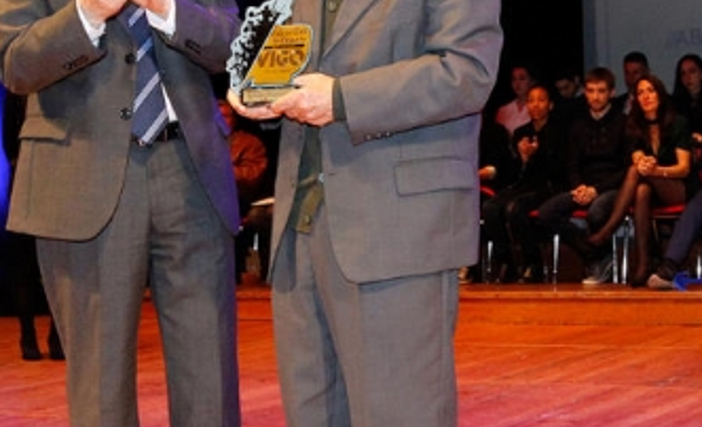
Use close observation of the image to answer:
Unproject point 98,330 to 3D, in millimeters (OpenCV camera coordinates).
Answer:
(-466, 216, 2615)

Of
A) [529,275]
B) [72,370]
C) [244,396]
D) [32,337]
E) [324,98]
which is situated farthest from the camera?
[529,275]

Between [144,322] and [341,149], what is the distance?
5928 millimetres

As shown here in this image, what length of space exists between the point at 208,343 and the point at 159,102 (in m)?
0.46

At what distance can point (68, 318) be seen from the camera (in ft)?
8.75

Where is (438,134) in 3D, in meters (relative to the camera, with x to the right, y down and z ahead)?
(0.15, -0.13, 2.38)

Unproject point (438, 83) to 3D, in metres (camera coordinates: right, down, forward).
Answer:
(0.14, -0.21, 2.28)

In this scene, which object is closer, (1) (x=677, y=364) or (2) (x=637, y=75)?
(1) (x=677, y=364)

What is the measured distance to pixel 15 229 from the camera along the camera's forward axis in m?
2.64

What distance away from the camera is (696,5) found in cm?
963

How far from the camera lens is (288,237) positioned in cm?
246

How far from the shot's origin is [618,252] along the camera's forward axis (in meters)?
8.60

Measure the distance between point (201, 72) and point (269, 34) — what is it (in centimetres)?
38

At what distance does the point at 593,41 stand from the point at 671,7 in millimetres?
643

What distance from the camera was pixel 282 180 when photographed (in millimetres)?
2515

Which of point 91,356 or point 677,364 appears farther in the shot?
point 677,364

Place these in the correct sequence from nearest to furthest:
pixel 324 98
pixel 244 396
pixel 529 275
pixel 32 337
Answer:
pixel 324 98
pixel 244 396
pixel 32 337
pixel 529 275

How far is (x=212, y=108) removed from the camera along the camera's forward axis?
272 cm

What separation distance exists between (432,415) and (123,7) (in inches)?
35.0

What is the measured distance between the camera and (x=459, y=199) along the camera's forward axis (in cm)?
240

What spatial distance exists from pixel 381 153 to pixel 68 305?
0.71 meters

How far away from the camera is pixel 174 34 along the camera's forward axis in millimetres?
2541

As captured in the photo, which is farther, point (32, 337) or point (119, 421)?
point (32, 337)
